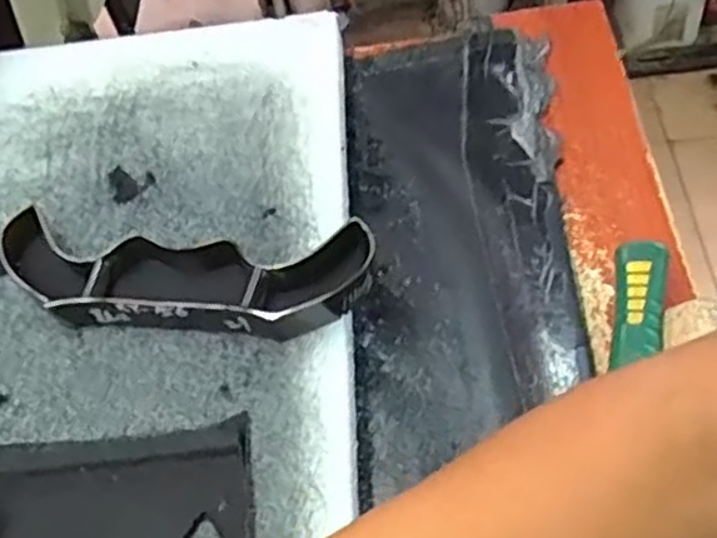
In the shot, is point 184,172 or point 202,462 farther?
point 184,172

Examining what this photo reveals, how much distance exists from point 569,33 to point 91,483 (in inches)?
18.78

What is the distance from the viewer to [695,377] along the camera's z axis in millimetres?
338

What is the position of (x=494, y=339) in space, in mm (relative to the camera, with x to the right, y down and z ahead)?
(88, 45, 533)

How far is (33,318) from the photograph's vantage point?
21.64 inches

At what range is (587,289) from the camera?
0.53 metres

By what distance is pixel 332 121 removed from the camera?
0.61 meters

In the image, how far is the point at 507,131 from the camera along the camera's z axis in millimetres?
607

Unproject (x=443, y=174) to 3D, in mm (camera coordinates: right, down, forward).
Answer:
(63, -70, 617)

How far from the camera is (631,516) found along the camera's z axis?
341mm

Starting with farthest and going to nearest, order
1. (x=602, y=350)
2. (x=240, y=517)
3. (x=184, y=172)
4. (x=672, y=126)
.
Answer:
1. (x=672, y=126)
2. (x=184, y=172)
3. (x=602, y=350)
4. (x=240, y=517)

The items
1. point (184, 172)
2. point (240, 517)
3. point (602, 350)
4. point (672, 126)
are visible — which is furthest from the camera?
point (672, 126)

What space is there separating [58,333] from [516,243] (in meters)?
0.30

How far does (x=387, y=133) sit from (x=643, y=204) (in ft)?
0.66

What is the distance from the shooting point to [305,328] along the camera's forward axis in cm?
51.9

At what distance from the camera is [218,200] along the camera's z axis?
1.919 feet

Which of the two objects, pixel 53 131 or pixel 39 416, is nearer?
pixel 39 416

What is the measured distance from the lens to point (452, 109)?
25.33 inches

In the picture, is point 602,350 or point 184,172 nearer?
point 602,350

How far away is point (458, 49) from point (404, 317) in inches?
9.53

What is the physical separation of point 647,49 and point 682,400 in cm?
189.3

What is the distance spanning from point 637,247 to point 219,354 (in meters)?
0.27

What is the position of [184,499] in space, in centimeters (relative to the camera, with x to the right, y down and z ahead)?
(-9.5, 12.6, 45.9)
